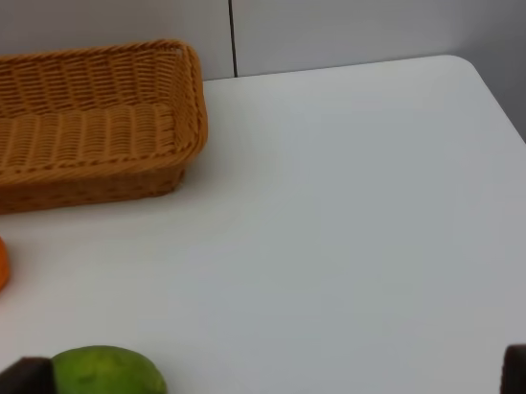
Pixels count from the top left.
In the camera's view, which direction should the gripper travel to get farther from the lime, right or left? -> Right.
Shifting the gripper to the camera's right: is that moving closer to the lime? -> No.
